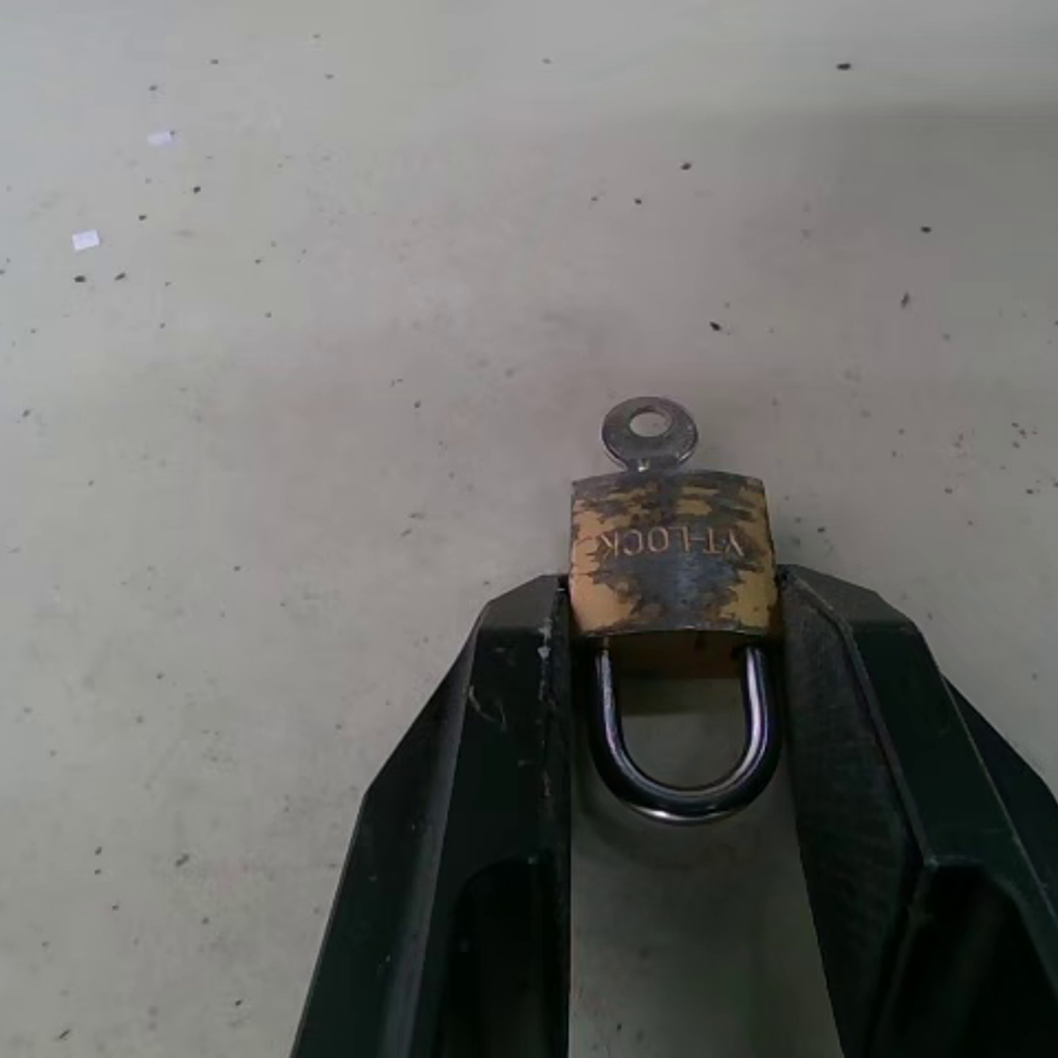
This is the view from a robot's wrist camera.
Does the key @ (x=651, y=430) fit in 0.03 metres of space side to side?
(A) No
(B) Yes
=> B
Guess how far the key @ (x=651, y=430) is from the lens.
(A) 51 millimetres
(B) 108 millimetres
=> B
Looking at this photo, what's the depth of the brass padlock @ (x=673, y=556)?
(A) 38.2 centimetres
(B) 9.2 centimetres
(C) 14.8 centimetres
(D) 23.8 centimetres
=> B
